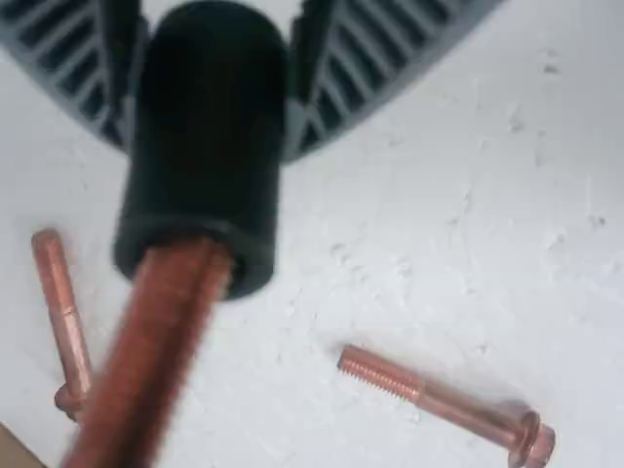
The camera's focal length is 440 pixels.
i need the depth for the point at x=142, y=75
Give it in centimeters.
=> Roughly 11.4 cm from the viewpoint.
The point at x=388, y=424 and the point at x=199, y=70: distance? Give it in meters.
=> About 0.188 m.
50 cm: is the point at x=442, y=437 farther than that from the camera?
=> Nope
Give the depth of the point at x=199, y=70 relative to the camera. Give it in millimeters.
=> Looks like 109 mm.
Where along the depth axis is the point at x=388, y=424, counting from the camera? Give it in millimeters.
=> It's 220 mm away.
